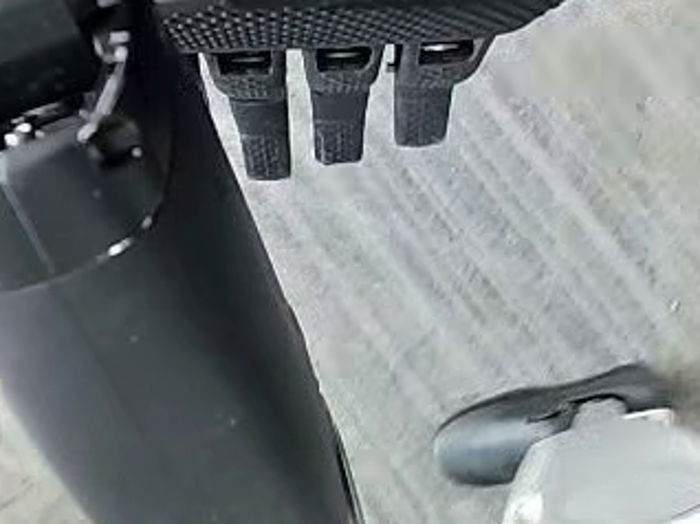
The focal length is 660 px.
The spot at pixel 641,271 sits 58.9 cm from the camera.
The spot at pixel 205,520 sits 8.6 cm from the camera.
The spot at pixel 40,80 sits 5.8 cm from the camera.
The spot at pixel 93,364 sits 6.8 cm from the camera.
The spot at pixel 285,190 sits 59.8 cm from the camera.
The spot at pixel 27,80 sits 5.7 cm from the camera.
